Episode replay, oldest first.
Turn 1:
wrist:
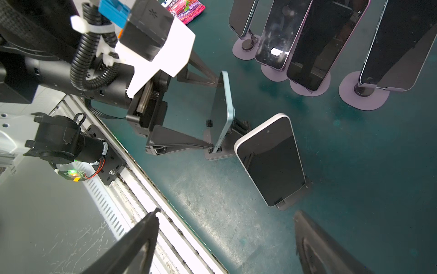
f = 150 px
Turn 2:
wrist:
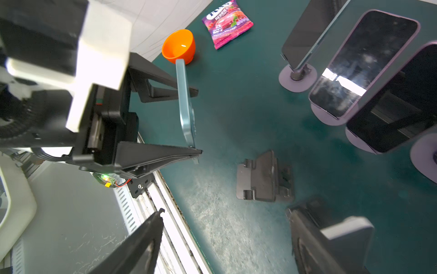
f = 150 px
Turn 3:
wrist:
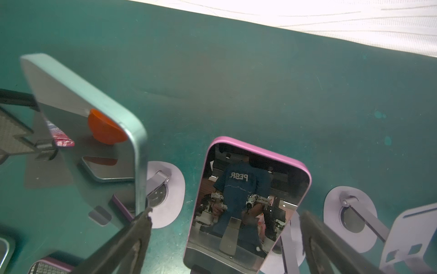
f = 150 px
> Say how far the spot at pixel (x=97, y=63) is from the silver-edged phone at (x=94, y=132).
0.261 m
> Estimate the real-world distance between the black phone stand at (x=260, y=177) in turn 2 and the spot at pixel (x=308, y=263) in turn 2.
It's about 0.173 m.
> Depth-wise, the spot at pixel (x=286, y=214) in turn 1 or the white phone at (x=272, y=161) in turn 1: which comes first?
It looks like the white phone at (x=272, y=161) in turn 1 is nearer.
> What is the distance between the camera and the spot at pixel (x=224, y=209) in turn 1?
It's roughly 0.315 m from the lens.
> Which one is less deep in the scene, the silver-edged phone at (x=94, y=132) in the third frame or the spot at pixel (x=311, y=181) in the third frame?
The nearer one is the silver-edged phone at (x=94, y=132) in the third frame.
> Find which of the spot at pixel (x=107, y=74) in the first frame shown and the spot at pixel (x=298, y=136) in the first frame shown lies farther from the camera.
The spot at pixel (x=298, y=136) in the first frame shown is further.
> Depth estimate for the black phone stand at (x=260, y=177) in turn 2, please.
About 0.251 m from the camera.
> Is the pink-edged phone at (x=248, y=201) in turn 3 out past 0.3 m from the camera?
No.
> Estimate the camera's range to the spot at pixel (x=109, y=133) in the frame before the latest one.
0.145 m from the camera.
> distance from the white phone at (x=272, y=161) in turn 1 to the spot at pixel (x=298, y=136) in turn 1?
About 0.157 m.
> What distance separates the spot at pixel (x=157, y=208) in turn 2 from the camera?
Depth: 0.380 m.
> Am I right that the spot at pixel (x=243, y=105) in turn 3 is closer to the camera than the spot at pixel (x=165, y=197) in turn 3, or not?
No.
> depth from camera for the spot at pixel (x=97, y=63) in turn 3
Around 0.258 m.
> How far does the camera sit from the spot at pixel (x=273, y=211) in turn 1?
Looks like 0.292 m.
